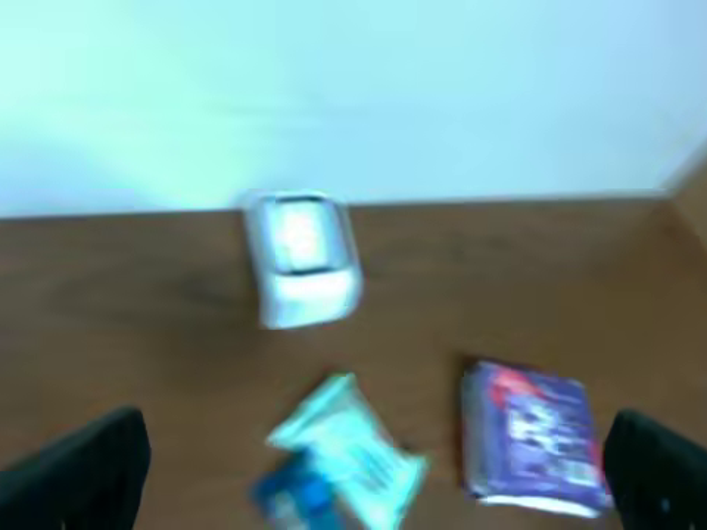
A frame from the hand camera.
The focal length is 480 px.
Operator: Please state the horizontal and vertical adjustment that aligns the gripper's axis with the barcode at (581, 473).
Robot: 0.192 meters right, then 0.293 meters down
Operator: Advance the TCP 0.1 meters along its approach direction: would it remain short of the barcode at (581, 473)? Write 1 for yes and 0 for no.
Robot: 1
